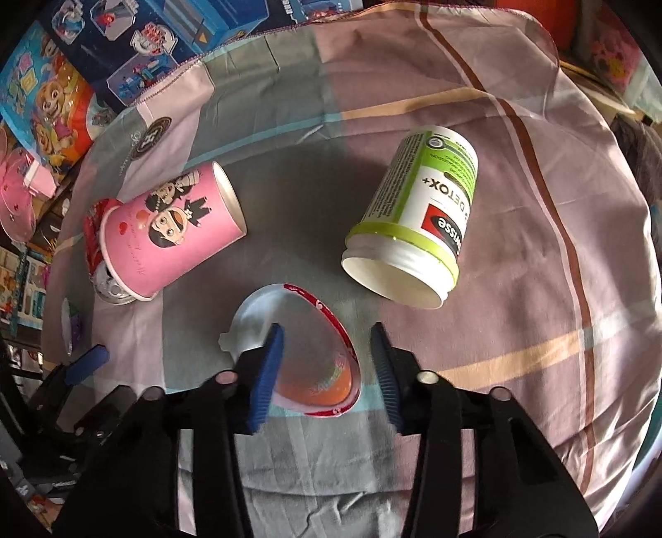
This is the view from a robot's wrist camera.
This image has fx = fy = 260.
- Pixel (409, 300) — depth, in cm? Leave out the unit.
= 12.2
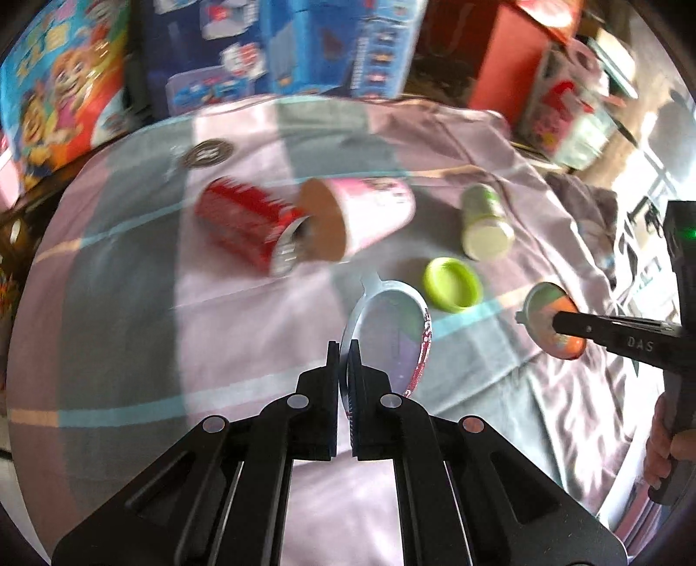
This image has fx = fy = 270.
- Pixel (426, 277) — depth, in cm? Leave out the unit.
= 23.3
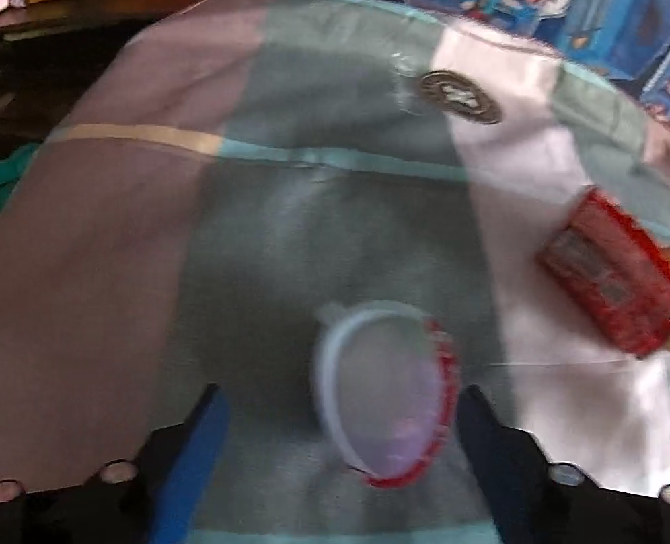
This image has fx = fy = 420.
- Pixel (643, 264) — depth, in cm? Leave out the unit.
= 17.5
